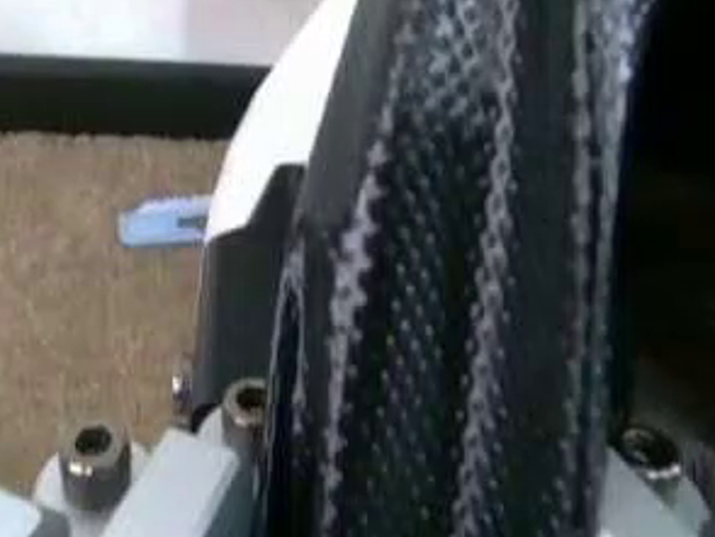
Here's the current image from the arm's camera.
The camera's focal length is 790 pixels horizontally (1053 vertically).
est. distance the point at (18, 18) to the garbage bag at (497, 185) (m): 0.442
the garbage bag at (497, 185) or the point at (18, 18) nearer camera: garbage bag at (497, 185)
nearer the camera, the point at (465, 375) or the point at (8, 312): point at (465, 375)
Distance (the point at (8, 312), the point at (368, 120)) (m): 0.433
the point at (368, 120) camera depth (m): 0.076
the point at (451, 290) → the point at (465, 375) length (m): 0.006
